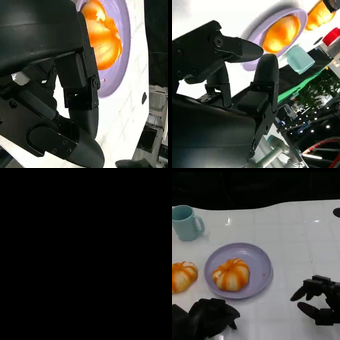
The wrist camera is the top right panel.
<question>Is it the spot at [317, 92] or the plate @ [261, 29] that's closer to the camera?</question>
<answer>The plate @ [261, 29]</answer>
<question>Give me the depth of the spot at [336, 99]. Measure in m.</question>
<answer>4.47 meters</answer>
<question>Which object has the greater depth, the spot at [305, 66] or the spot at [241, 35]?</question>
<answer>The spot at [305, 66]</answer>
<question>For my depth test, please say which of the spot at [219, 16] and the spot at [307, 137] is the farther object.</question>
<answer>The spot at [307, 137]</answer>
